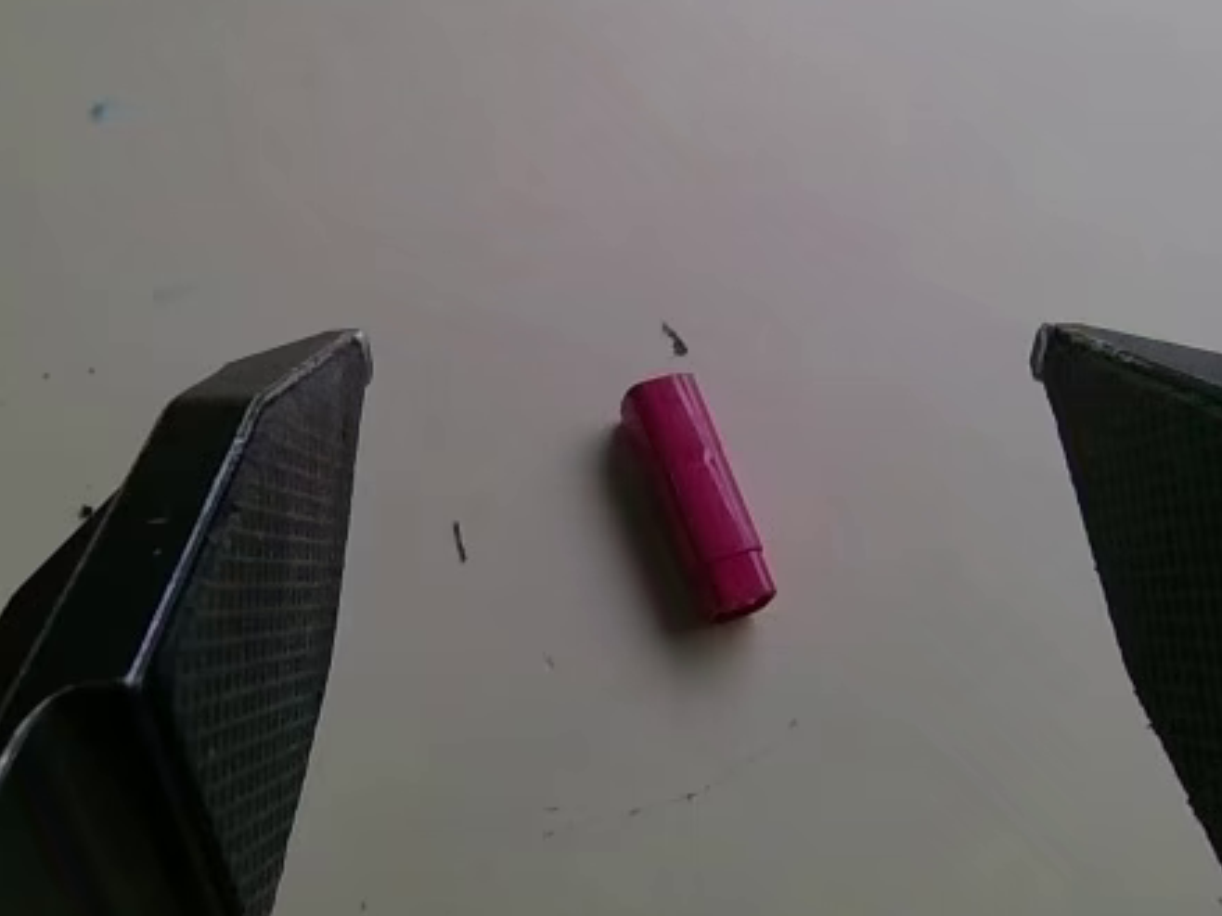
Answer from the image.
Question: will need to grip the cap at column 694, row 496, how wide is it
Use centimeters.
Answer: roughly 1.1 centimeters

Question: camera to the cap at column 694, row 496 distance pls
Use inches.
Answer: Roughly 5.7 inches.

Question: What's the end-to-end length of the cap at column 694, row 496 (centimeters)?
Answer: That's around 3.3 centimeters.

